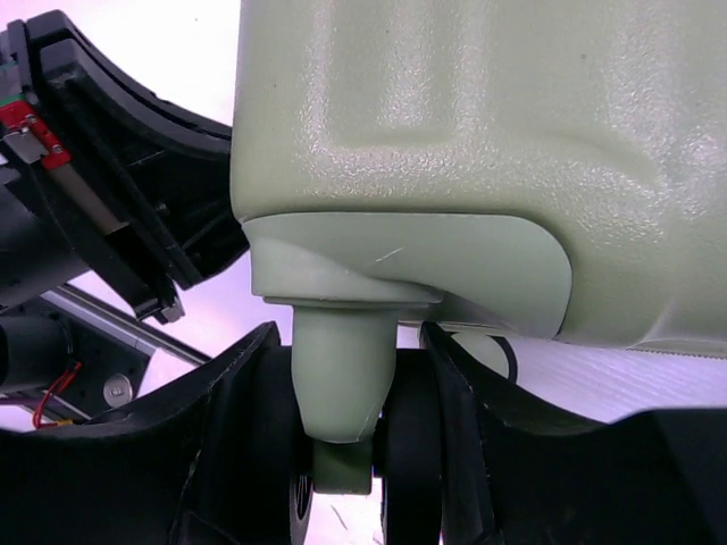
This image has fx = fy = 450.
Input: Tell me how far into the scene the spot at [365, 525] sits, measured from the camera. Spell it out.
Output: thirty-two centimetres
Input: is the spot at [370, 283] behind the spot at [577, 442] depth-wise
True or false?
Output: true
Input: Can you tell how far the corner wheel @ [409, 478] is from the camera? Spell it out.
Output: ten centimetres
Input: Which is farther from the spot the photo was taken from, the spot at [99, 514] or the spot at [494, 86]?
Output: the spot at [494, 86]
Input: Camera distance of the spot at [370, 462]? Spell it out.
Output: eleven centimetres
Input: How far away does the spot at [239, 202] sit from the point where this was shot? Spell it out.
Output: nine centimetres
